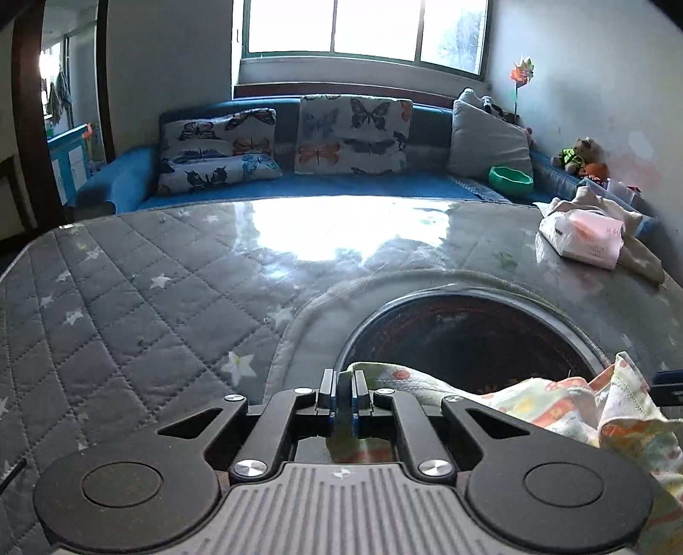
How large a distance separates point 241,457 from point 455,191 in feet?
5.227

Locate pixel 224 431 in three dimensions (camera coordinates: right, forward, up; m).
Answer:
(-0.032, 0.074, -0.035)

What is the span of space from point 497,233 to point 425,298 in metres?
0.201

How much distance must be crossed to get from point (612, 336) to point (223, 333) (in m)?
0.381

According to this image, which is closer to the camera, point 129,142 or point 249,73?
point 129,142

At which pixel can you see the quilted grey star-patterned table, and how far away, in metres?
(128, 307), 0.238 metres

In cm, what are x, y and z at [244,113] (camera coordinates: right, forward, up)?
(-50.0, 133.1, 92.8)

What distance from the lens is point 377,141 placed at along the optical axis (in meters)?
1.515

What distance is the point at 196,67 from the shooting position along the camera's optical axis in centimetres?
124.0

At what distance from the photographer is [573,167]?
143.0cm

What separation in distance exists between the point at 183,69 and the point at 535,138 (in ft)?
7.759

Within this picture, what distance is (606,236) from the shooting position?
1.108ft

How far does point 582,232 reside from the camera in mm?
348

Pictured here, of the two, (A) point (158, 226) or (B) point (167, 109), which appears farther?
(B) point (167, 109)

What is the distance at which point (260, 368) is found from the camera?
0.207 metres

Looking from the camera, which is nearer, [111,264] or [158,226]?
[111,264]

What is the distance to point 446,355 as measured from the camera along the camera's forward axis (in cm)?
23.1

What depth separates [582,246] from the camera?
350 mm
